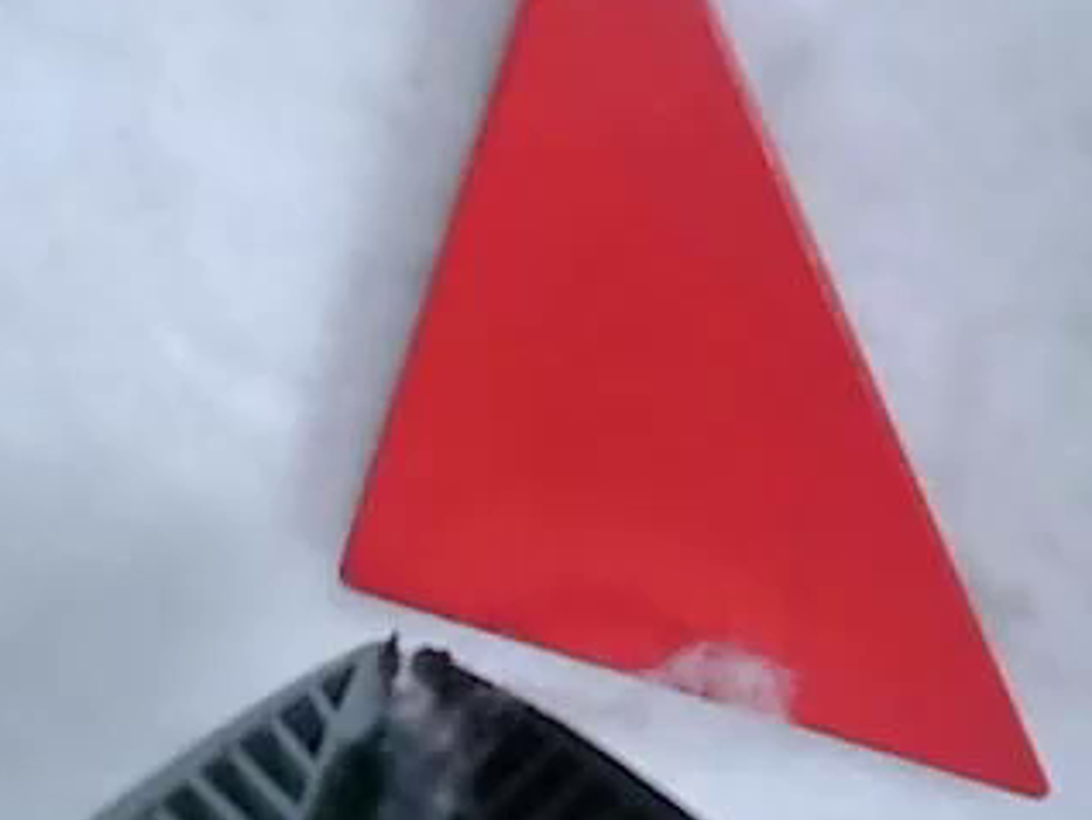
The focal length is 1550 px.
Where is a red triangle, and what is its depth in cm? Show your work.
Pixel: (647, 385)
Edge pixels: (364, 481), (828, 281)
Size in pixels = √((828 - 364)² + (481 - 281)²) = 505 px
Actual size ≈ 4.4 cm
Distance from the camera = focal length · actual size / size in pixels = 1550 · 4.4 / 505 = 13.5 cm
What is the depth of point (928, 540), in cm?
13.9
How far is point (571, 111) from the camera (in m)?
0.125
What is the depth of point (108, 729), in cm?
15.2
